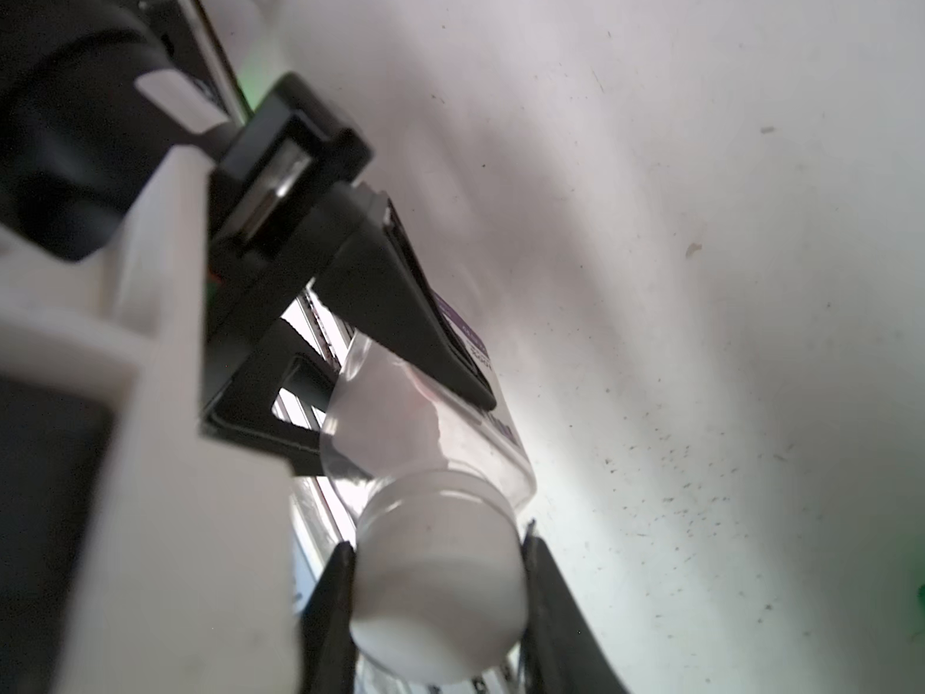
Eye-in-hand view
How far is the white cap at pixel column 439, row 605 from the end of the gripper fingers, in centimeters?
1.5 centimeters.
